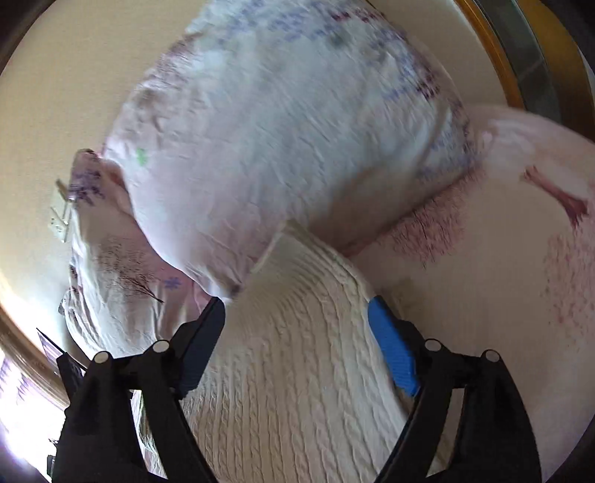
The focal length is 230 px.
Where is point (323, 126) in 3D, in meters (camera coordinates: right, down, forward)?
(0.022, -0.095, 0.168)

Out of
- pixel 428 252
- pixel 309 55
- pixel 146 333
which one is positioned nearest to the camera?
pixel 309 55

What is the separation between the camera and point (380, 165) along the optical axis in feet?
0.628

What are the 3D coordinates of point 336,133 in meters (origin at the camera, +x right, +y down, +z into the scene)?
(0.033, -0.090, 0.171)

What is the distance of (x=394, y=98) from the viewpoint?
0.157 meters

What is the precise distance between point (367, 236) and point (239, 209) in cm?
14.7

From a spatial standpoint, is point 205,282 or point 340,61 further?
point 205,282

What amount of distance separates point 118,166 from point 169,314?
25.5 centimetres

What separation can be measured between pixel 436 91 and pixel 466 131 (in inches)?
2.87

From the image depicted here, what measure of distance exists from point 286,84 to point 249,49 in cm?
5.3

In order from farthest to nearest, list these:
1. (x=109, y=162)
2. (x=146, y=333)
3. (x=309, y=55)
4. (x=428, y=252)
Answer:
(x=146, y=333), (x=109, y=162), (x=428, y=252), (x=309, y=55)

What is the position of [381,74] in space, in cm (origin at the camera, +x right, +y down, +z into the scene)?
(7.3, -14.6, 14.7)

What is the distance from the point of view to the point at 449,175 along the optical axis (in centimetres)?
21.1

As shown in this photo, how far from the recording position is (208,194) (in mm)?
197

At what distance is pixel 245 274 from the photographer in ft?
0.826

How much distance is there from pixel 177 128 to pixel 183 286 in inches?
9.77

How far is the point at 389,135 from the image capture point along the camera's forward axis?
174 mm

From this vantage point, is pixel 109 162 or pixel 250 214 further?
pixel 109 162

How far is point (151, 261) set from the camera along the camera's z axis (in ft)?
1.009

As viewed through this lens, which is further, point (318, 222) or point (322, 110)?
point (318, 222)

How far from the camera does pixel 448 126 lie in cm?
17.5

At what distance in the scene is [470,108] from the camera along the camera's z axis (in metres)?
0.244

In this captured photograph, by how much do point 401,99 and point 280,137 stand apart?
11.5 centimetres
